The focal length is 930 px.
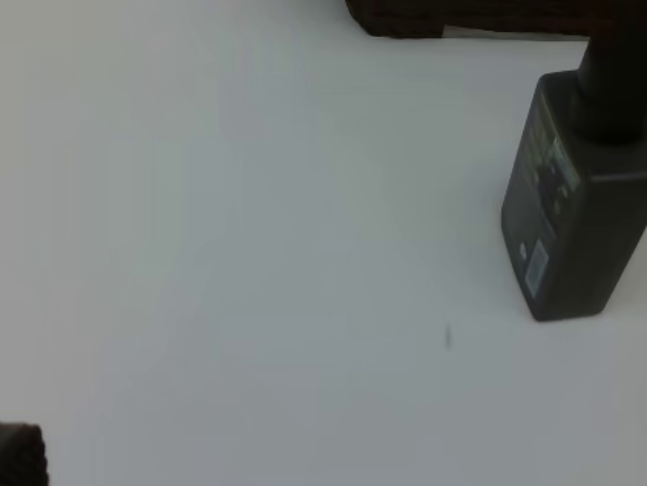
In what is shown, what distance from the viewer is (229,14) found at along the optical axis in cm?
57.0

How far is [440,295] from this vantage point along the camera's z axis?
445 mm

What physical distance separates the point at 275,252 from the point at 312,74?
0.429ft

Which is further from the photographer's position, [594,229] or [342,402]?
[342,402]

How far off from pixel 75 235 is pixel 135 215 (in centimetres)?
3.1

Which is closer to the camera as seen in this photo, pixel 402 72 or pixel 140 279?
pixel 140 279

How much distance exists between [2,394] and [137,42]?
0.777 ft

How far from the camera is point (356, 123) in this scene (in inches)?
20.25

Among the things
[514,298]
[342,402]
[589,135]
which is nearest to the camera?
[589,135]

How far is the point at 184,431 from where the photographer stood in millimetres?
399

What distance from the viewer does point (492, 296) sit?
1.461ft

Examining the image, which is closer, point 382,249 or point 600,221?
point 600,221

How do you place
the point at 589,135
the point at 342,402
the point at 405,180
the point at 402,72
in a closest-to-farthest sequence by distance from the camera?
the point at 589,135 → the point at 342,402 → the point at 405,180 → the point at 402,72

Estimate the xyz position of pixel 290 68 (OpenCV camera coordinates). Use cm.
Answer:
(-1.9, -10.2, 54.1)

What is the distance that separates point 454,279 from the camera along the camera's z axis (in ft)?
1.48

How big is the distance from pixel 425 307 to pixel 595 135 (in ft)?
0.40

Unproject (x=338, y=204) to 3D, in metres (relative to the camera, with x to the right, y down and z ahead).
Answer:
(0.007, -0.020, 0.478)

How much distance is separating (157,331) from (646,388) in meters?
0.22

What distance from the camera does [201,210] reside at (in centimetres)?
47.3

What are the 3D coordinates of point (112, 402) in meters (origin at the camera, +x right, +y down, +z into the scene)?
(-0.091, 0.069, 0.406)

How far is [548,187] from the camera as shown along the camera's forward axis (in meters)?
0.39

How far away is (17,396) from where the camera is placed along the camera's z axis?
0.41 metres
